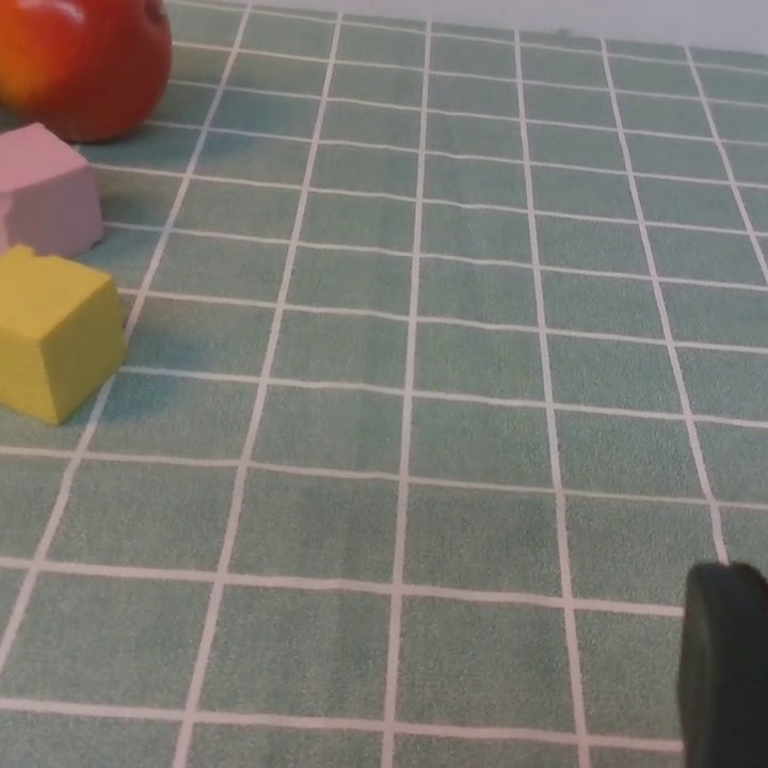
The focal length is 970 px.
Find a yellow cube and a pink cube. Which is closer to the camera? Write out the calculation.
Yellow cube: pixel (34, 313), depth ≈ 28.0 cm
Pink cube: pixel (25, 185), depth ≈ 32.7 cm
Depths: 28.0 < 32.7
Closer to the camera: yellow cube
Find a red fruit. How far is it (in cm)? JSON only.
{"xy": [67, 57], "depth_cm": 36.7}
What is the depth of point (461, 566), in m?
0.273
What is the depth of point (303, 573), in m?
0.267
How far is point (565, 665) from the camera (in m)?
0.254
